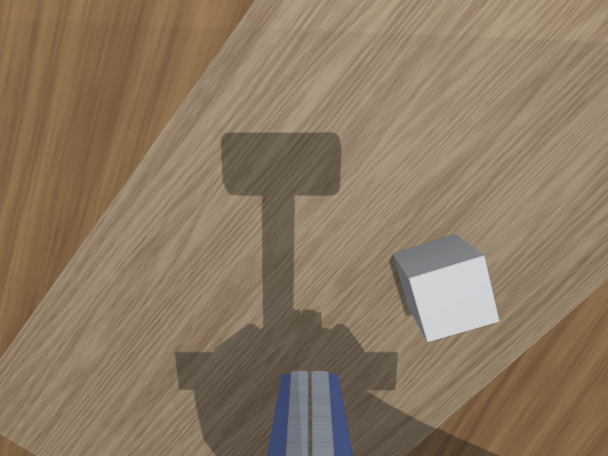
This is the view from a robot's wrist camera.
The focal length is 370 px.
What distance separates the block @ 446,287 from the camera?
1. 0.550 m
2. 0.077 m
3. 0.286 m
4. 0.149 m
4
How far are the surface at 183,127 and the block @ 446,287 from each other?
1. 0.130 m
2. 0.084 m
1
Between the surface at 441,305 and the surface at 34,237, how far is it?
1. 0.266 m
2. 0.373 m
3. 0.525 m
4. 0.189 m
4
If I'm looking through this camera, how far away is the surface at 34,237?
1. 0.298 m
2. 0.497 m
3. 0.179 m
3
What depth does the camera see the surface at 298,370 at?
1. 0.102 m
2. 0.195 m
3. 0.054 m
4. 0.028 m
2
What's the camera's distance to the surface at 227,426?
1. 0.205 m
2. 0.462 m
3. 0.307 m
1
